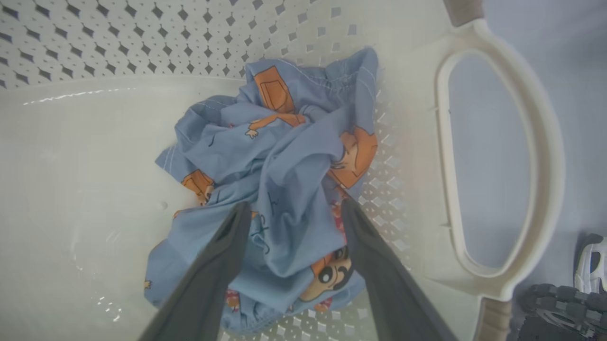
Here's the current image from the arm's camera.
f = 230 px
**Question:** How far are the spot at pixel (538, 157) and the clothes located at (285, 141) from each other?
**Answer:** 8.9 cm

**Question:** How far are the spot at pixel (461, 283) and the spot at pixel (551, 218) from each other?
**Answer:** 4.2 cm

**Question:** How far are the spot at pixel (433, 178) and the spot at pixel (55, 180) from each other?
**Answer:** 23.1 cm

**Question:** How far are the spot at pixel (103, 320) and the spot at pixel (273, 123) from each other?
**Answer:** 18.0 cm

**Question:** How far back from the lens is the spot at pixel (55, 180)?
**Answer:** 15.0 cm

